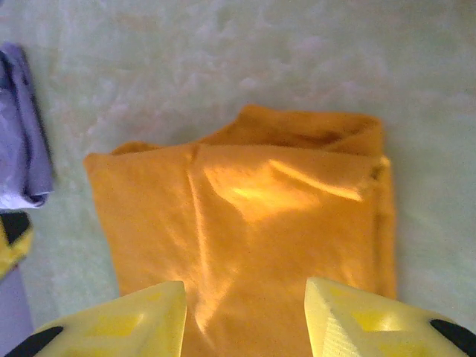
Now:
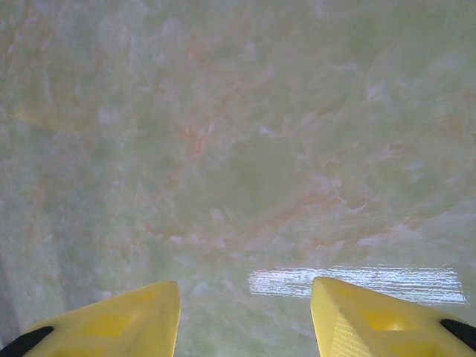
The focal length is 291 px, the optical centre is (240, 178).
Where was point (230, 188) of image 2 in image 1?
out of view
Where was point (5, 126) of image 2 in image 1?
[76, 206]
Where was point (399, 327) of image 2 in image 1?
on the gripper
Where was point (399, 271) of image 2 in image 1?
out of view
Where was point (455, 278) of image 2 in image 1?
out of view
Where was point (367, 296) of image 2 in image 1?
on the gripper
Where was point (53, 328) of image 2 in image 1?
on the gripper
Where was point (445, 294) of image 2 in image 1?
out of view
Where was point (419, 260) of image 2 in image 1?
out of view
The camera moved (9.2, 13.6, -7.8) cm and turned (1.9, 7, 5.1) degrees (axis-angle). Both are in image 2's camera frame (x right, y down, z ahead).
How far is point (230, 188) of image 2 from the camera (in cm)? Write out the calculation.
Match in image 1: out of view, so can't triangulate
Depth ~ 24.8 cm
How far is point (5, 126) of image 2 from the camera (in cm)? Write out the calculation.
Match in image 1: (76, 206)
Lens distortion: small
Corrected for the turn = (76, 206) rotated by (-1.9, -7, -5.1) degrees = (28, 236)
Disparity in y = 236 - 126 = 110 px
Pixels from centre = 236 - 178 = 58 px
Depth = (focal length * move down - pixels from centre * move ahead) / disparity = (291 * 13.6 - 58 * (-7.8)) / 110 = (3957.6 - (-452.4)) / 110 = 4410 / 110 = 40.1 cm
